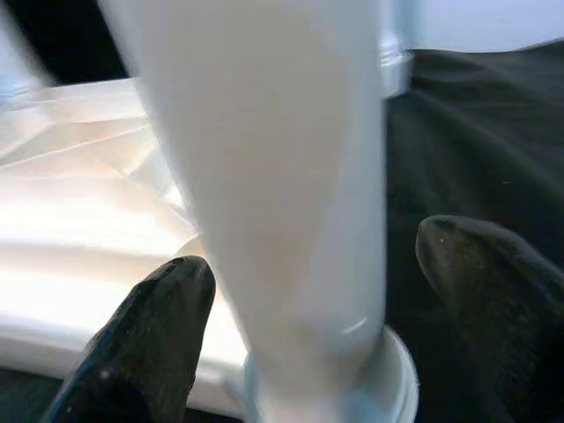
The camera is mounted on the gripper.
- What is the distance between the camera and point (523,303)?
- 6.2 centimetres
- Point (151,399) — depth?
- 6.4 centimetres
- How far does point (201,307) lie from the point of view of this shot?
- 9.2 centimetres
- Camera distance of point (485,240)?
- 7.6 centimetres
